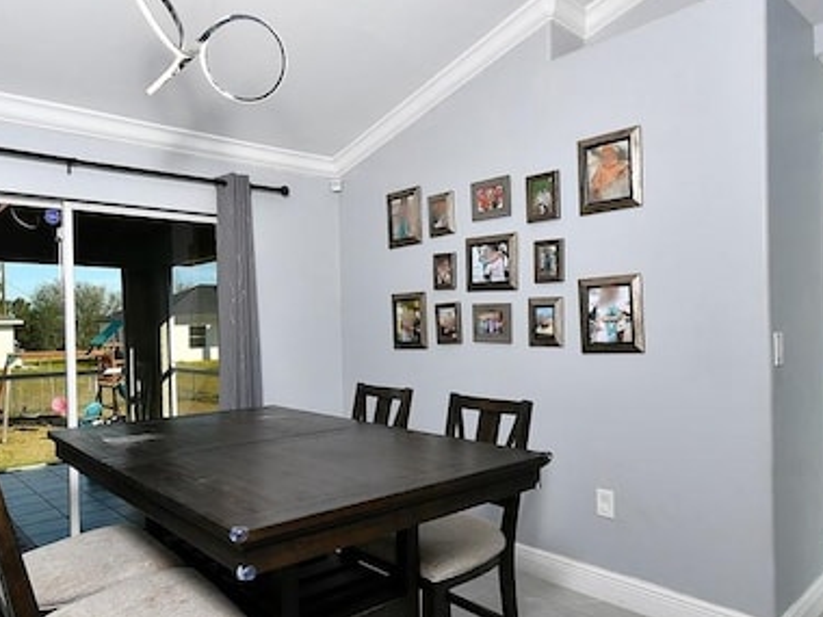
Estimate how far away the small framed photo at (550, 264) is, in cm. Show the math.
Edges: (548, 239), (548, 283)
Real size ~ 21.1 cm
Apparent size = 283 - 239 = 44 px
Focal length ~ 600 px
Depth = focal length * real size / apparent size = 600 * 21.1 / 44 = 287.7 cm
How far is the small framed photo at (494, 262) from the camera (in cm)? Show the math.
Edges: (492, 235), (492, 291)
Real size ~ 29.4 cm
Apparent size = 291 - 235 = 56 px
Depth = focal length * real size / apparent size = 600 * 29.4 / 56 = 315.0 cm
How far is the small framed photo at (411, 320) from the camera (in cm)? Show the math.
Edges: (408, 292), (410, 349)
Real size ~ 35.1 cm
Apparent size = sqrt((410 - 408)**2 + (349 - 292)**2) = 57 px
Depth = focal length * real size / apparent size = 600 * 35.1 / 57 = 369.5 cm
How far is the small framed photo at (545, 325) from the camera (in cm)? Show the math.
Edges: (545, 297), (545, 347)
Real size ~ 24.3 cm
Apparent size = 347 - 297 = 50 px
Depth = focal length * real size / apparent size = 600 * 24.3 / 50 = 291.6 cm
